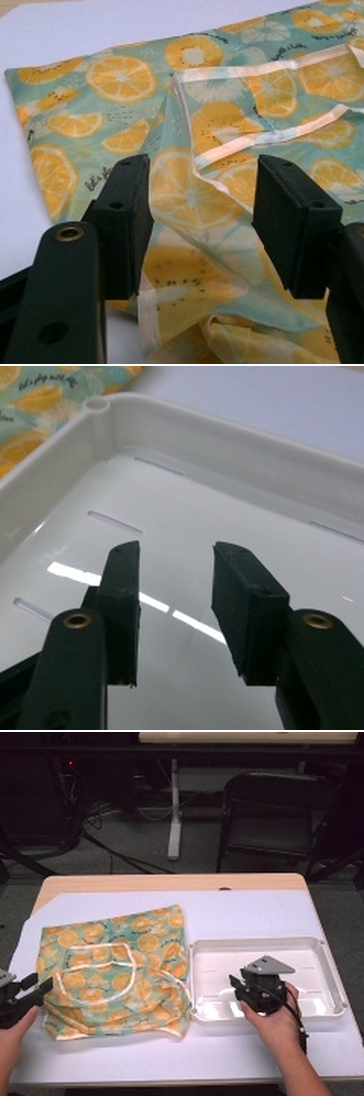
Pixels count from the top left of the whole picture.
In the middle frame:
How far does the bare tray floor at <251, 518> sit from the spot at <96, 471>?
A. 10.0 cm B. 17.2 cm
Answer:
A.
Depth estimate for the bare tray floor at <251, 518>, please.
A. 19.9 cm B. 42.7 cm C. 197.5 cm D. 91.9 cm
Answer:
A.
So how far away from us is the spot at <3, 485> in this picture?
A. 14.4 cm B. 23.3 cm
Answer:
A.
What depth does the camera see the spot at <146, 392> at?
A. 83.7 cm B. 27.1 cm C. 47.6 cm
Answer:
B.
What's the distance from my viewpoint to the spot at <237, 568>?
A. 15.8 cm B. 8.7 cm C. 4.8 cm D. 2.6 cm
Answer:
B.
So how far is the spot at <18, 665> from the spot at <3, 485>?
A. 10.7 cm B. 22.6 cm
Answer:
A.
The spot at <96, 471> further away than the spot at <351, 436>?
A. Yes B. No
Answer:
B.
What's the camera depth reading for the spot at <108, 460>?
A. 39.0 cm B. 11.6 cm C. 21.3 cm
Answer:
C.
